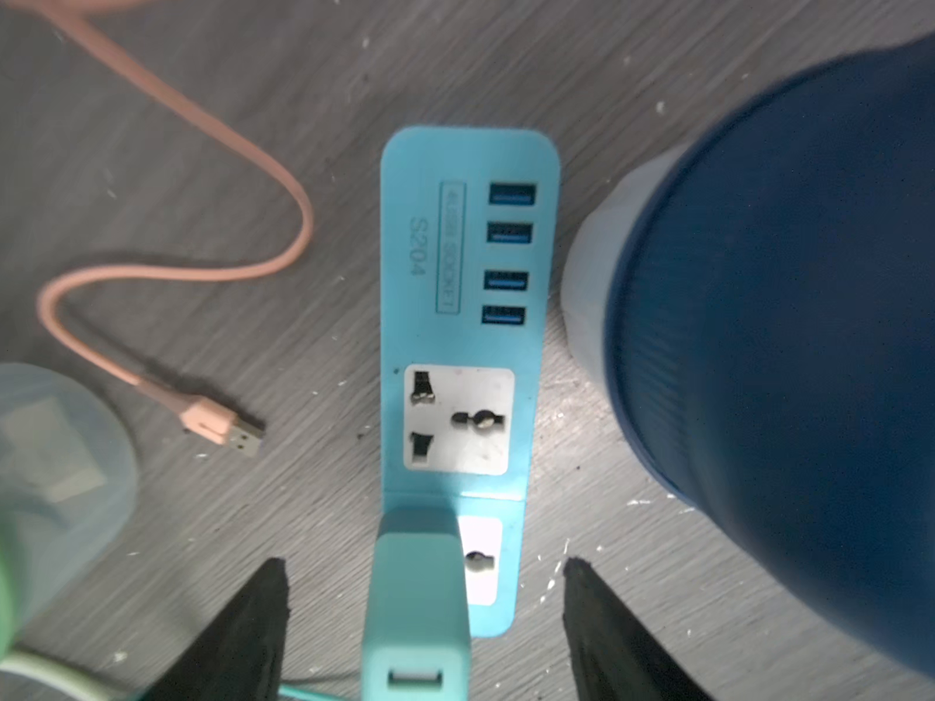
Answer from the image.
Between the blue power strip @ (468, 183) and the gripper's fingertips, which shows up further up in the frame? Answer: the blue power strip @ (468, 183)
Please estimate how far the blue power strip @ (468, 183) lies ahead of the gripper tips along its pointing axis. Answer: approx. 4.8 centimeters
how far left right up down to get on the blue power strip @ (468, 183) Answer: right: 0.6 centimeters and up: 7.9 centimeters
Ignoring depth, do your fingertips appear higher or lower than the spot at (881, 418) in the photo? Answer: lower
